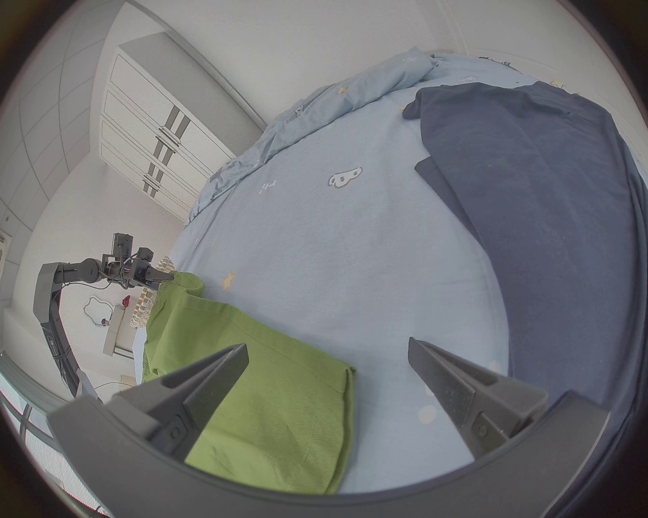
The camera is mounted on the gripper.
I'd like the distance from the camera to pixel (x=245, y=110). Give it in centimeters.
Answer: ~120 cm
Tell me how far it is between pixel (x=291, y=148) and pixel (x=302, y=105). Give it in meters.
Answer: ~0.23 m
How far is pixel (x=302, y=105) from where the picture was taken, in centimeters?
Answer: ~50 cm
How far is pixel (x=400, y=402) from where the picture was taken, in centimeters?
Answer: ~8 cm
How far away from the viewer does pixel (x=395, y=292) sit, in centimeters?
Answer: ~12 cm
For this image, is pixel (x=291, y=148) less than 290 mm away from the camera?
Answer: no
